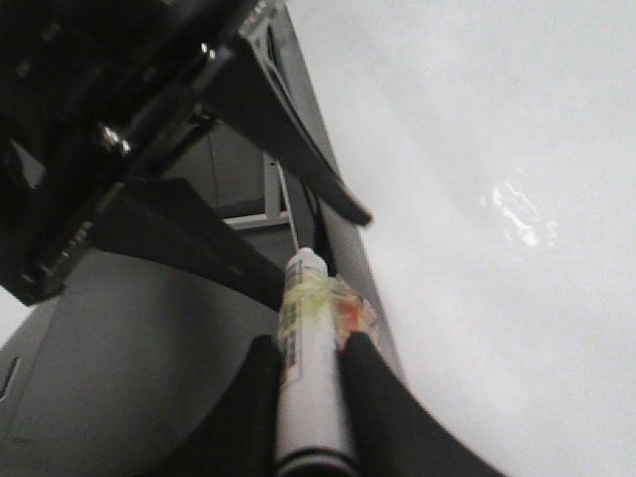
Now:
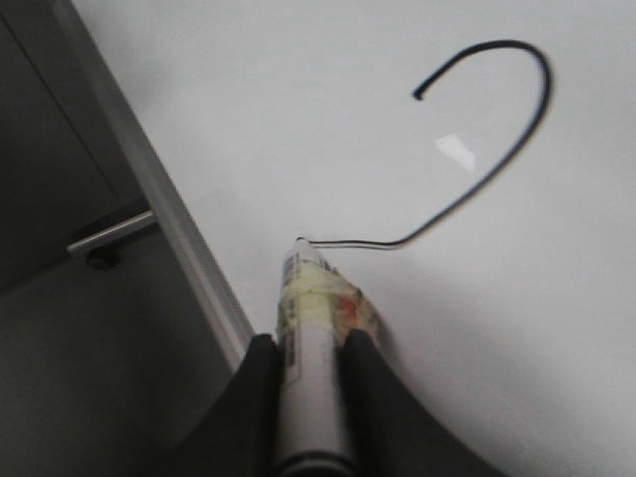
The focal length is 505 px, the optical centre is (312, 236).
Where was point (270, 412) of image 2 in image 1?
on the gripper
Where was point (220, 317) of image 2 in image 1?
hidden
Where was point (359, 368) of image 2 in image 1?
on the gripper
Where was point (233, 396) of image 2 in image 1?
on the gripper
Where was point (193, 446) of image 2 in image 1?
on the gripper
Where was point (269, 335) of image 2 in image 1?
on the gripper
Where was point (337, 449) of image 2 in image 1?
on the gripper
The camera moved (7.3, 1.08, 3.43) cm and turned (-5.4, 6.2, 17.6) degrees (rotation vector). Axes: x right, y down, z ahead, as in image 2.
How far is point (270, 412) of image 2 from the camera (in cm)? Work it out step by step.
In image 1: it moves with the camera, so can't triangulate
Depth ≈ 8.6 cm
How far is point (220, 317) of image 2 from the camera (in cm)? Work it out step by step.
In image 1: hidden, so can't triangulate
Depth ≈ 22.0 cm
